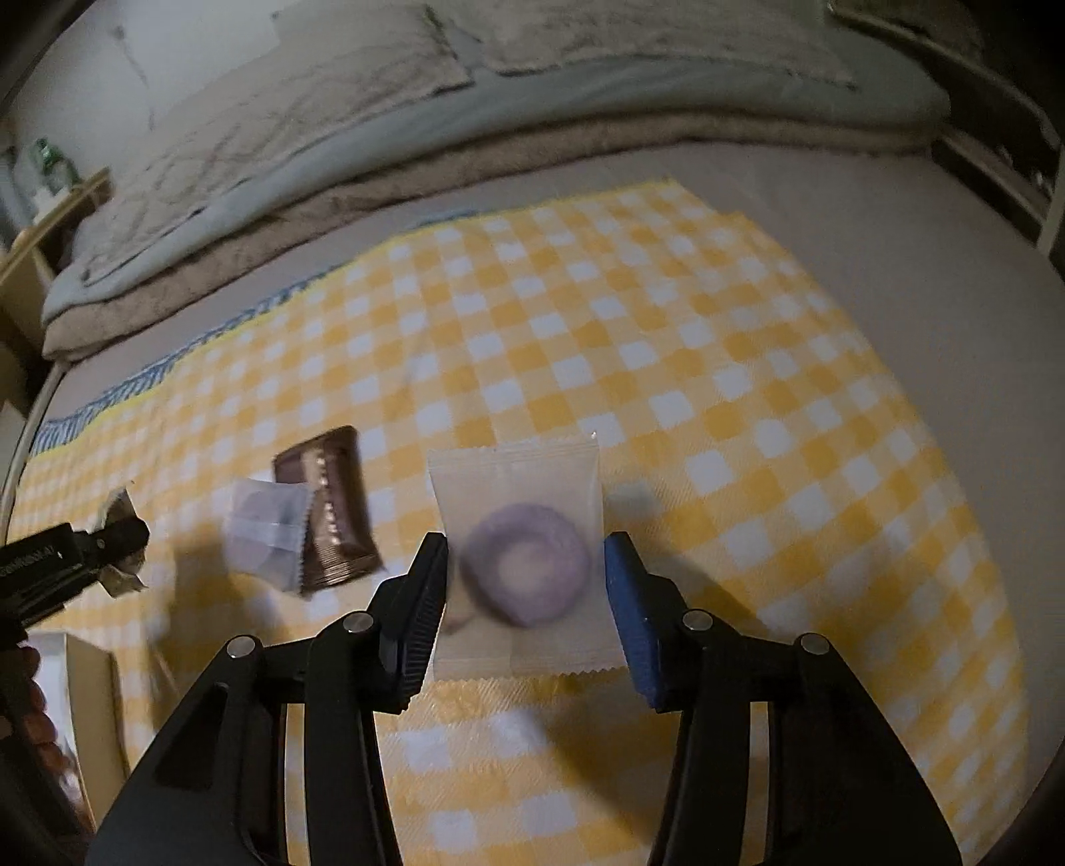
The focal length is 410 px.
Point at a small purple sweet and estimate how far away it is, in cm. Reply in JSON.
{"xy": [526, 560], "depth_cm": 11.7}
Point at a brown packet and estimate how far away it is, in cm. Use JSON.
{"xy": [338, 548], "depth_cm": 17.9}
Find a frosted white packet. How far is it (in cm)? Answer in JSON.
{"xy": [526, 609], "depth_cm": 11.3}
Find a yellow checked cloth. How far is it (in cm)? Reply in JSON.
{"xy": [771, 467], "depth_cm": 17.0}
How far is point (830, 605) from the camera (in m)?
0.13
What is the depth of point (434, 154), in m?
0.40
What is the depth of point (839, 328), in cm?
20.5
